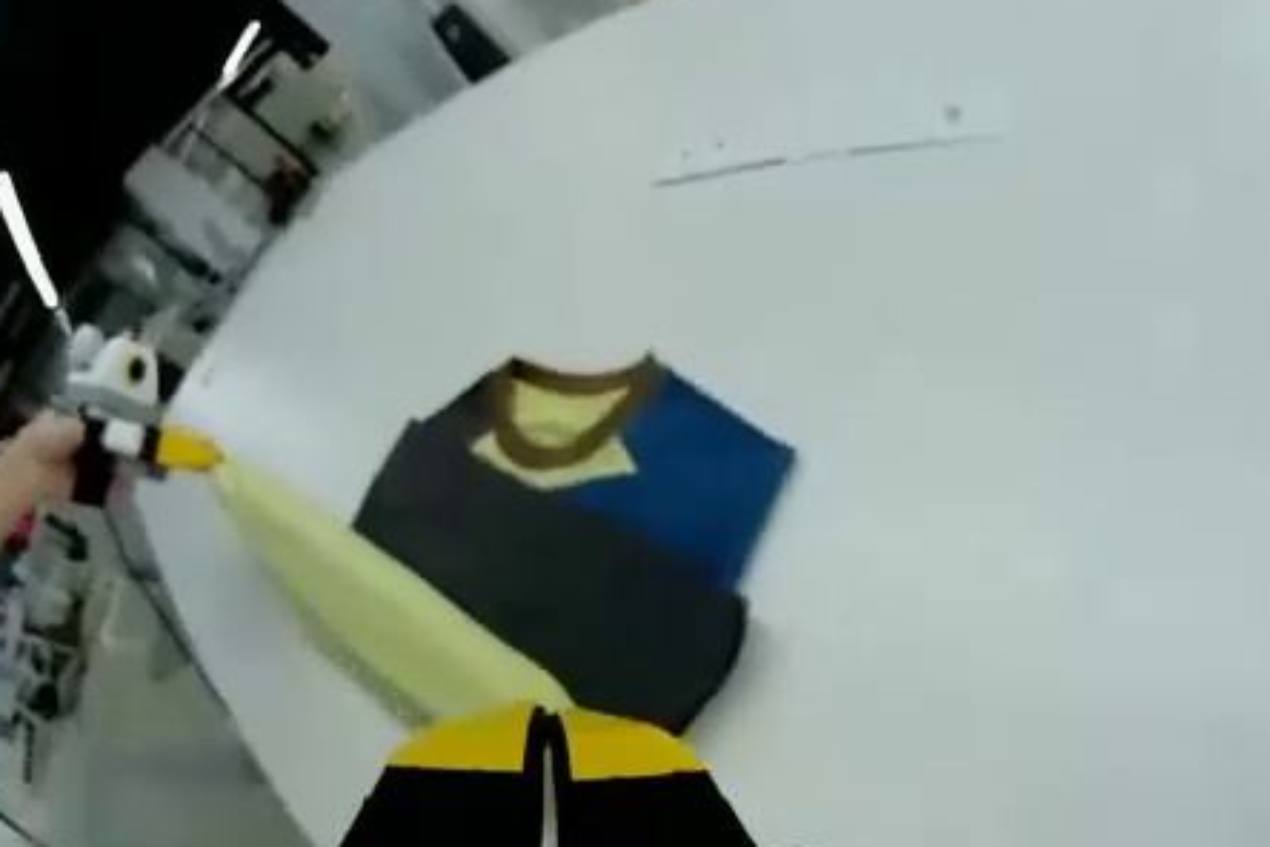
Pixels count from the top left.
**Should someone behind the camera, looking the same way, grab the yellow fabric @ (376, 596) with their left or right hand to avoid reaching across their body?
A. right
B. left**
B.

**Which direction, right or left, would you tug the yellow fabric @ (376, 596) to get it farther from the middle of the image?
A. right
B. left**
B.

